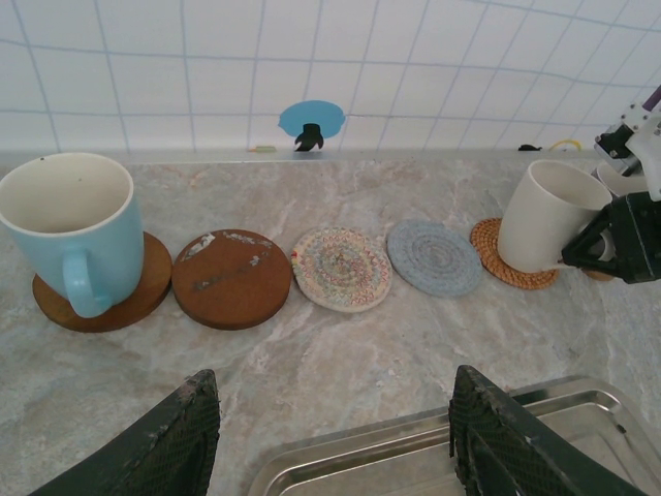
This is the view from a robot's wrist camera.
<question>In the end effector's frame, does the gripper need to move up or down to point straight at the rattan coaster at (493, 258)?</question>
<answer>down</answer>
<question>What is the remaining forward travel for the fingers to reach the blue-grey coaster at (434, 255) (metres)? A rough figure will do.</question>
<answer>0.33 metres</answer>
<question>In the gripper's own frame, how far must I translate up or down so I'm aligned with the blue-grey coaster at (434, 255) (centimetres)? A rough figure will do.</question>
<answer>down: 14 centimetres</answer>
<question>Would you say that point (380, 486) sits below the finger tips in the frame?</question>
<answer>yes</answer>
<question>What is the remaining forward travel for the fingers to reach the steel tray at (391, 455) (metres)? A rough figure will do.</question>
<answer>0.13 metres</answer>
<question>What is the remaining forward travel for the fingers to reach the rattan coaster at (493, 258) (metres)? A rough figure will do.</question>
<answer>0.34 metres</answer>
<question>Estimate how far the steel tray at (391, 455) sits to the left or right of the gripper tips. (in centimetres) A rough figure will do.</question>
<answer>right: 5 centimetres</answer>
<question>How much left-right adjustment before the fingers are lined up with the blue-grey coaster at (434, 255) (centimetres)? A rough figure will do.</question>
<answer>right: 11 centimetres</answer>
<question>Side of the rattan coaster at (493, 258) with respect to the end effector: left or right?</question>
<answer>right</answer>
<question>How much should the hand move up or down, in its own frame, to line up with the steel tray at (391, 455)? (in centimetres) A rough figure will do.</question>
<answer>down: 21 centimetres</answer>
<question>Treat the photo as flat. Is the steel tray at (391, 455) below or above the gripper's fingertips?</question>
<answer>below</answer>
